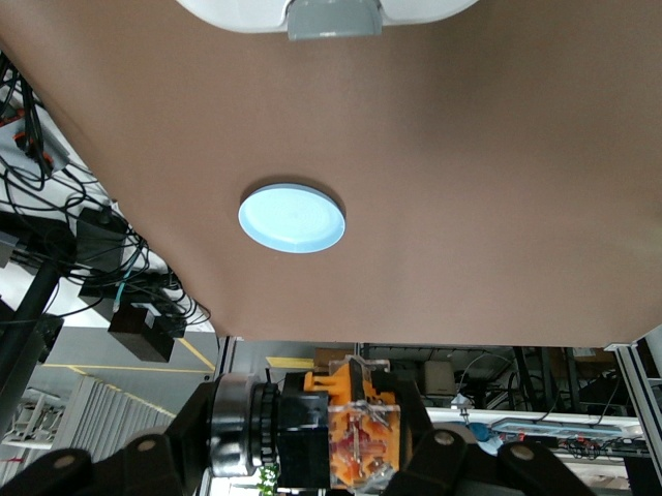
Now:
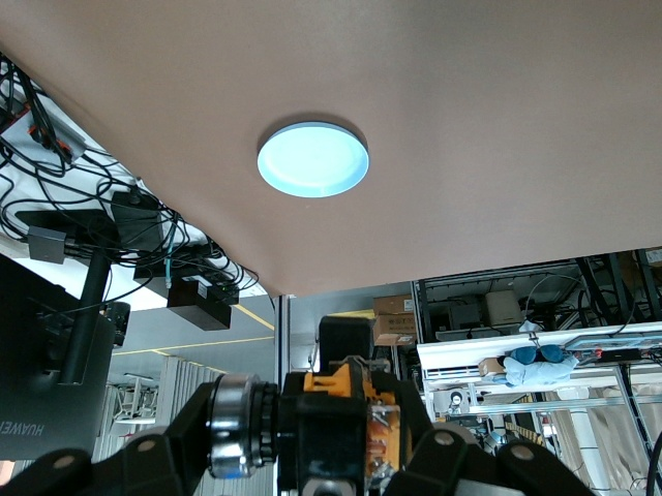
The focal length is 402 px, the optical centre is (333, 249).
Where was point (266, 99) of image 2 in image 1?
[261, 157]
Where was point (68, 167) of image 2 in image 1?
[46, 178]
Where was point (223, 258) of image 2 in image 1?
[180, 291]
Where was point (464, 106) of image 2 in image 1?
[439, 199]
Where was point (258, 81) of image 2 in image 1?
[258, 140]
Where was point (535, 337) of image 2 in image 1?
[465, 413]
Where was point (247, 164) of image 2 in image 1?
[228, 209]
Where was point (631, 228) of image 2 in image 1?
[564, 328]
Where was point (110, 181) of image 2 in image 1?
[82, 197]
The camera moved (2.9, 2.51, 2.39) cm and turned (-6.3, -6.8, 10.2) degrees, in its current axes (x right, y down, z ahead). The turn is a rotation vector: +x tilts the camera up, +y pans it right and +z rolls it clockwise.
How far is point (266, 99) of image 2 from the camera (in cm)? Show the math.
Match in image 1: (261, 157)
Lens distortion: small
Corrected for the turn = (261, 157) rotated by (6.3, 6.8, -10.2) degrees = (289, 122)
Shift in x = 289 - 266 = 23 px
Pixels from centre = 289 - 333 = -44 px
Depth = (focal length · move right - pixels from centre · move ahead) / shift = (402 · 2.9 - (-44) · 2.39) / 23 = (1165.8 - (-105.16)) / 23 = 1270.96 / 23 = 55.3 cm
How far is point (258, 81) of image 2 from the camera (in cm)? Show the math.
Match in image 1: (258, 140)
Lens distortion: small
Corrected for the turn = (258, 140) rotated by (6.3, 6.8, -10.2) degrees = (282, 105)
Shift in x = 282 - 258 = 24 px
Pixels from centre = 282 - 333 = -51 px
Depth = (focal length · move right - pixels from centre · move ahead) / shift = (402 · 2.9 - (-51) · 2.39) / 24 = (1165.8 - (-121.89)) / 24 = 1287.69 / 24 = 53.7 cm
